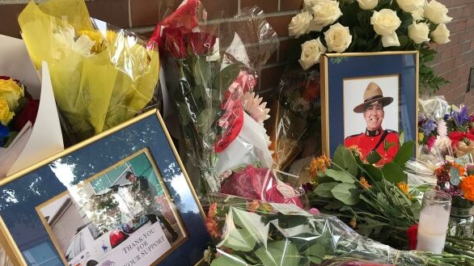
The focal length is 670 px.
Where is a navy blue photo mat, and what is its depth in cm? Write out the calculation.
Position in the image: (82, 170)
Endpoints: (2, 218), (190, 187)
Size in the image = sqrt((190 - 2)^2 + (218 - 187)^2) = 191 px
Real size: about 35.4 cm
Depth = focal length * real size / size in the image = 670 * 35.4 / 191 = 124.2 cm
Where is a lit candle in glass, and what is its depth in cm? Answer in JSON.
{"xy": [432, 231], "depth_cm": 143.5}
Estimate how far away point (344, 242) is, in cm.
134.2
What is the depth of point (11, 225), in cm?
114.4
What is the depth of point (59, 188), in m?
1.211
